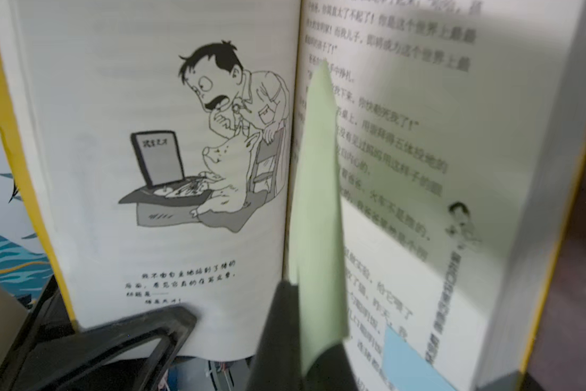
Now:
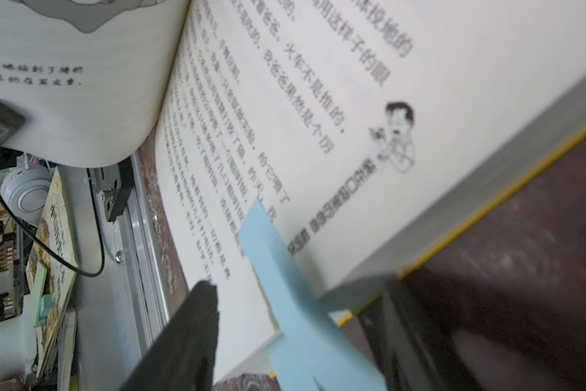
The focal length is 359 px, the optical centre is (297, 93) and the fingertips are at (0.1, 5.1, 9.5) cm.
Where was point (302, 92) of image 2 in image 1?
[391, 222]
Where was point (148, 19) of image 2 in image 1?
[271, 210]
